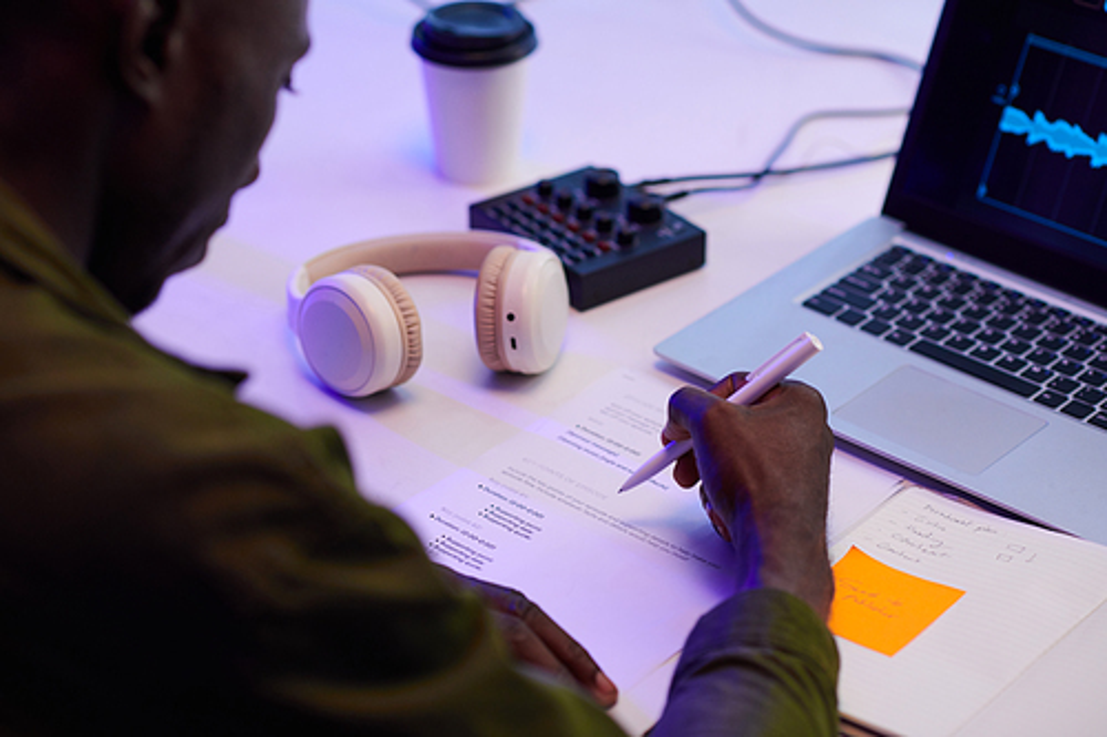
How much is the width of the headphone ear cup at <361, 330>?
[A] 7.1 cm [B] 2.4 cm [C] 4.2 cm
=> [A] 7.1 cm
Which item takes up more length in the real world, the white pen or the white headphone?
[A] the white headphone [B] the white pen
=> [A] the white headphone
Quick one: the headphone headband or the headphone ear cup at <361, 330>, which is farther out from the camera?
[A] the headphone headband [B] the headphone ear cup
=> [A] the headphone headband
